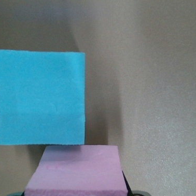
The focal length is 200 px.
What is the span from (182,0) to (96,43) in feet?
0.271

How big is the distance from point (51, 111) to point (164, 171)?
12.9 cm

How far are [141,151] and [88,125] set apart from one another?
0.057 meters

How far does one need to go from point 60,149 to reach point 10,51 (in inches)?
3.35

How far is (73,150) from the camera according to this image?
0.529 ft

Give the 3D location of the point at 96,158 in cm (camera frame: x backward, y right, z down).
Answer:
(-14.7, -0.1, 4.5)

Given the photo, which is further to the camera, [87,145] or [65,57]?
[87,145]

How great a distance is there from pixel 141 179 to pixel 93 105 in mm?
86

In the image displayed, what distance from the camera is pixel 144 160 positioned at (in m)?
0.190

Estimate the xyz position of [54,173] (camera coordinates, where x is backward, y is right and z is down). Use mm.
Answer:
(-125, -28, 49)

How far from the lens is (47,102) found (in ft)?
0.411

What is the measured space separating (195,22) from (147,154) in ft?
0.413

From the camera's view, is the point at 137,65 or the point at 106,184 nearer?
the point at 106,184

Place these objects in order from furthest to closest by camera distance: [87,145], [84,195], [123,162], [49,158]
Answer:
[123,162]
[87,145]
[49,158]
[84,195]

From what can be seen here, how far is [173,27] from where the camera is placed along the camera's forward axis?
179mm

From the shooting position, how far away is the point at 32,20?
0.598 feet

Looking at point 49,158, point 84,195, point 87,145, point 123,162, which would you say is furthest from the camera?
point 123,162

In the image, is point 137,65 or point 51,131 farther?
point 137,65

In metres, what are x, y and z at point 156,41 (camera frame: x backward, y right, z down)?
(-0.181, 0.052, -0.050)

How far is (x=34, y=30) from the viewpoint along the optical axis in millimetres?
183

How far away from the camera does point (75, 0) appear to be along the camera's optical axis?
18.0 cm

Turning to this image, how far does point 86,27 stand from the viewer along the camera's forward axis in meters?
0.182

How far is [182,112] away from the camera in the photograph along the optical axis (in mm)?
185
